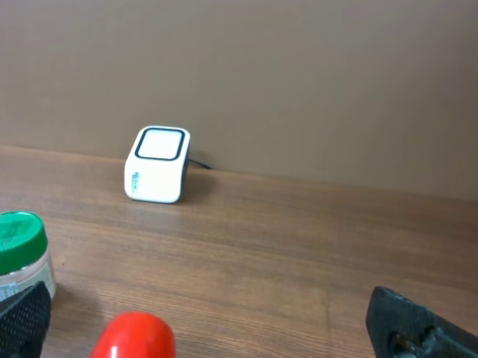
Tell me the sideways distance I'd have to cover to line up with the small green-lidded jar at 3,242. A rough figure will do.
7 inches to the left
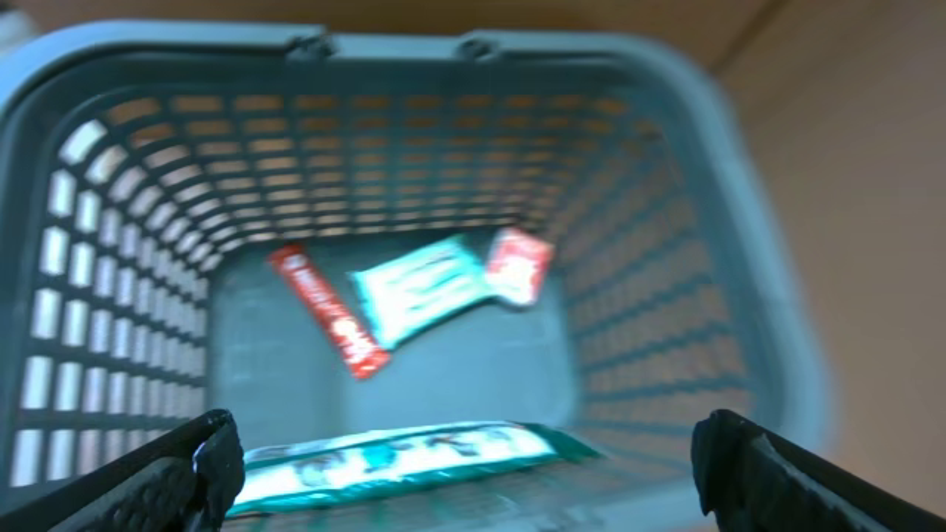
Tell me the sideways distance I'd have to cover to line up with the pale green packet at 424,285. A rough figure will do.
2 inches to the left
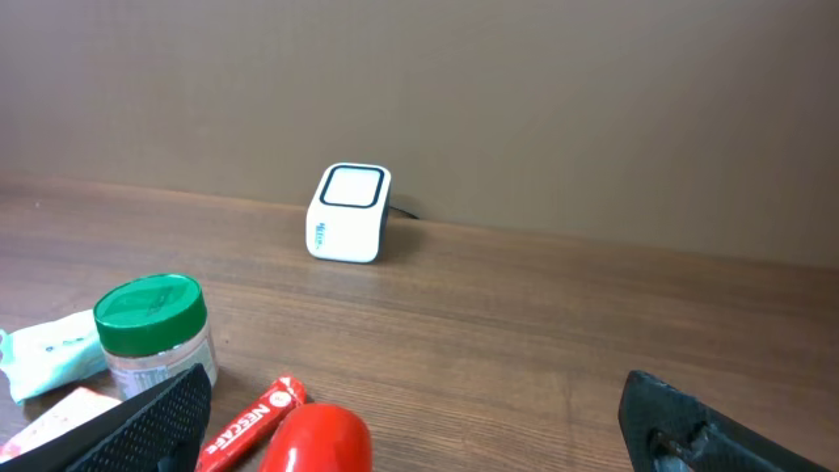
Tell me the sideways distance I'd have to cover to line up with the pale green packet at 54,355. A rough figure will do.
11 inches to the left
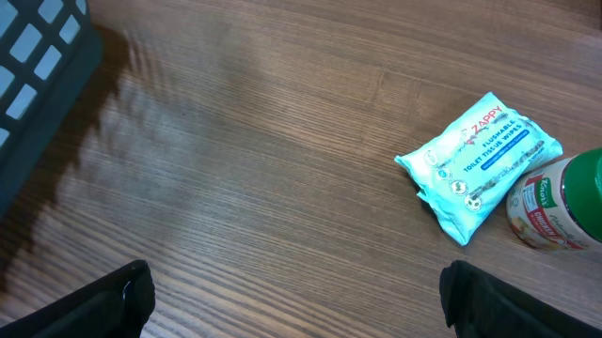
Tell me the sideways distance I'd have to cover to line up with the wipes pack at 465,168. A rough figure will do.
5 inches to the right
